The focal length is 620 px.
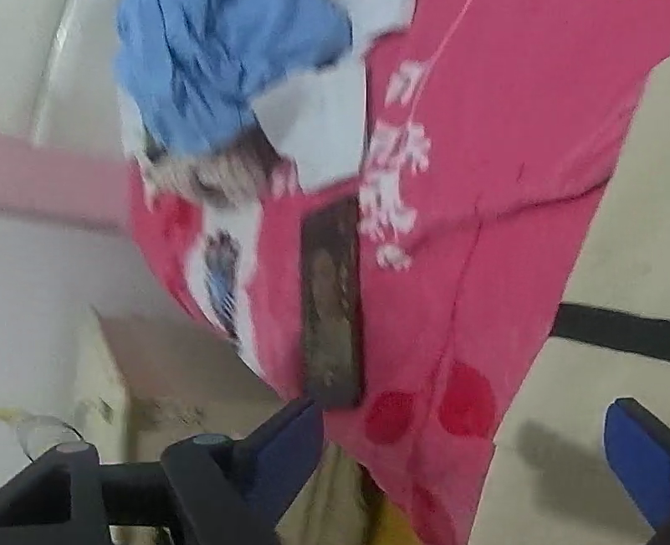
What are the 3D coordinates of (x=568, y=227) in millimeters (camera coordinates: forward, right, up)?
(352, 137, 28)

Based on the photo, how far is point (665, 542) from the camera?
6.1 centimetres

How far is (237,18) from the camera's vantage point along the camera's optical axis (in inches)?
22.87

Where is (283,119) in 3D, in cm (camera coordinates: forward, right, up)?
(62.1, -5.4, 15.3)

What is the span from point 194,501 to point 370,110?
506mm

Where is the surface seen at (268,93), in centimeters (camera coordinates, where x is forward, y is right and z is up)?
(60.8, -7.0, 17.7)

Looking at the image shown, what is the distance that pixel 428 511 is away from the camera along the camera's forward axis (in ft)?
1.316

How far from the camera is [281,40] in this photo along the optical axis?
0.584m

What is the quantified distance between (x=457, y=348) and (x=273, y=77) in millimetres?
344

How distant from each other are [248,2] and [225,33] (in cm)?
3.8

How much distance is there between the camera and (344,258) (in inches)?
20.56

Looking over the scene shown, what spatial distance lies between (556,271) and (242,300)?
1.367 ft

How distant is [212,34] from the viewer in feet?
1.935

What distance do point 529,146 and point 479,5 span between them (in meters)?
0.147

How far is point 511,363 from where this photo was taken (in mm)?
368

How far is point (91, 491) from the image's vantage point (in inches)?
3.16

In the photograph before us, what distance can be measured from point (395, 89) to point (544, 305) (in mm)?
260

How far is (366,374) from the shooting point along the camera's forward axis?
474 mm
